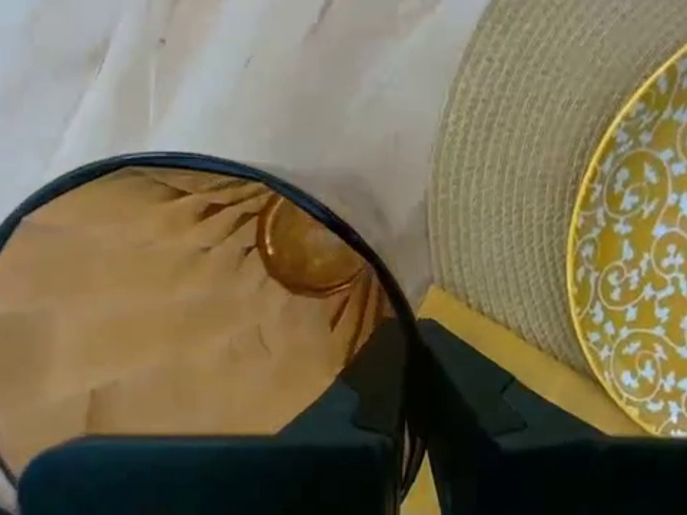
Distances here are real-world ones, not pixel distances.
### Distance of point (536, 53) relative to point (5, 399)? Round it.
32 centimetres

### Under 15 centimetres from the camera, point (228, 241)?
no

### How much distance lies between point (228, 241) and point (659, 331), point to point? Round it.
21 centimetres

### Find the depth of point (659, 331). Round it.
21 centimetres

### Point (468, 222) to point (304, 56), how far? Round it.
11 centimetres

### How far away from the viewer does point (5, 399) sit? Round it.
25 centimetres

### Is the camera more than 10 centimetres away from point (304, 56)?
yes

